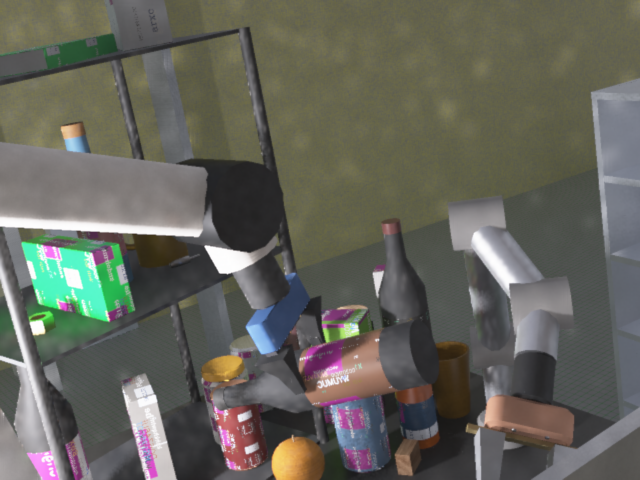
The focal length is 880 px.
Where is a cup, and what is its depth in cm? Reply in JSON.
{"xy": [453, 380], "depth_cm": 133.2}
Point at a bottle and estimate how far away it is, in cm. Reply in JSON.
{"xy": [418, 415], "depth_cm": 127.4}
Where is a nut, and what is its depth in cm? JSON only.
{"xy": [42, 323], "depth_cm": 109.0}
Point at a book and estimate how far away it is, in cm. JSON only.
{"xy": [55, 55], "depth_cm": 100.7}
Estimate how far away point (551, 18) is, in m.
5.176
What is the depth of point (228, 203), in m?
0.953
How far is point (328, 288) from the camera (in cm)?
426.0
